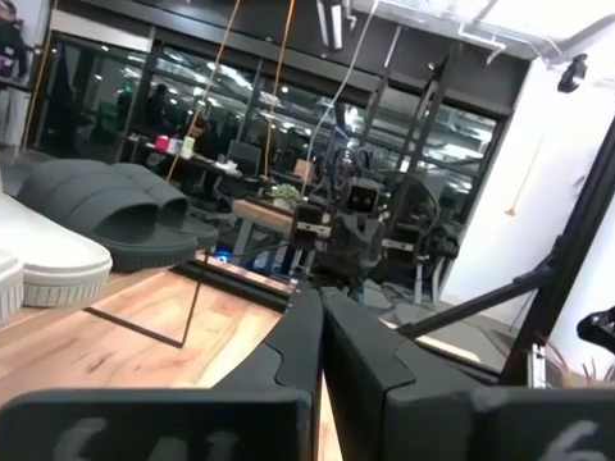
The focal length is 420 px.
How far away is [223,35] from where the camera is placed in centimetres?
497.5

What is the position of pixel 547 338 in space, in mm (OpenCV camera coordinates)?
(420, 190, 750)

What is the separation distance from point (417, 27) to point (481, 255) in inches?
111.09

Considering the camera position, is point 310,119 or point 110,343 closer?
point 110,343

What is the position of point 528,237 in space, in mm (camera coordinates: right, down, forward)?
(2586, 83, 5030)

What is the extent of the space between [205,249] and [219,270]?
1.503 ft

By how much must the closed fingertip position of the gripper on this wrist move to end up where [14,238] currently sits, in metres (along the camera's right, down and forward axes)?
(-0.180, -0.015, 0.128)

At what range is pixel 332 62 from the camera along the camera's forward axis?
501.7cm

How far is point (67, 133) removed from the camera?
16.371 feet

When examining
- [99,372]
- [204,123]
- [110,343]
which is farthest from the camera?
[204,123]

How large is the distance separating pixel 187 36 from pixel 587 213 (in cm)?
522.1

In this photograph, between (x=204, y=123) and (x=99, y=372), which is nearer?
(x=99, y=372)

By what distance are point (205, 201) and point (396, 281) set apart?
92.75 inches

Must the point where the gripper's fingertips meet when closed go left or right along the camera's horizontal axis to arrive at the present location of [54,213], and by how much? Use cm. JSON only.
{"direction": "left", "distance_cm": 19.2}

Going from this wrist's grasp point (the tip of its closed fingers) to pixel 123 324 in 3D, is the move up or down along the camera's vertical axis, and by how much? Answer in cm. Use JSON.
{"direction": "down", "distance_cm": 10.5}

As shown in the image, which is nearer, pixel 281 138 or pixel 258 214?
pixel 258 214

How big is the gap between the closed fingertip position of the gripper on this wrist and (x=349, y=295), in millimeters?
666

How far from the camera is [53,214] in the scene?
297mm

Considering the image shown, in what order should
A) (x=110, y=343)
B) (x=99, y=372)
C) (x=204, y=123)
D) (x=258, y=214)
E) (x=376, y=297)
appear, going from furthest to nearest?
(x=204, y=123) → (x=376, y=297) → (x=258, y=214) → (x=110, y=343) → (x=99, y=372)

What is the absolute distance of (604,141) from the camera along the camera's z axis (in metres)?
0.72

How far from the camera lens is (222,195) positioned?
4705 millimetres

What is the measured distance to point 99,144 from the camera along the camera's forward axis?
4997mm

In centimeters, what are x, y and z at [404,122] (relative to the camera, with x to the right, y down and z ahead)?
(116.1, -131.0, 511.7)

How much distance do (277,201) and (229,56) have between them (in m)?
3.33

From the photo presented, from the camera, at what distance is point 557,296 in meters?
0.74

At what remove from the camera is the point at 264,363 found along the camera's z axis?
0.215 feet

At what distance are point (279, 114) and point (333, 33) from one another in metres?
1.07
